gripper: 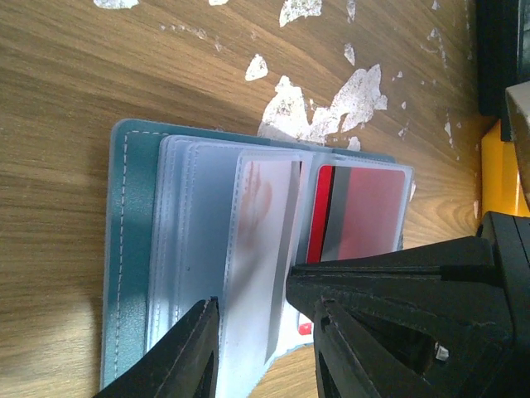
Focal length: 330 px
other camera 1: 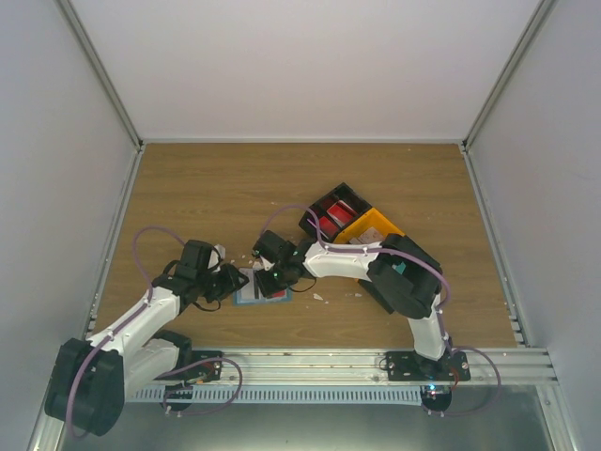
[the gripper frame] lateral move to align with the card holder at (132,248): 0.040 m to the left
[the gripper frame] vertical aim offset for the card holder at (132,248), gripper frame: 0.017 m up
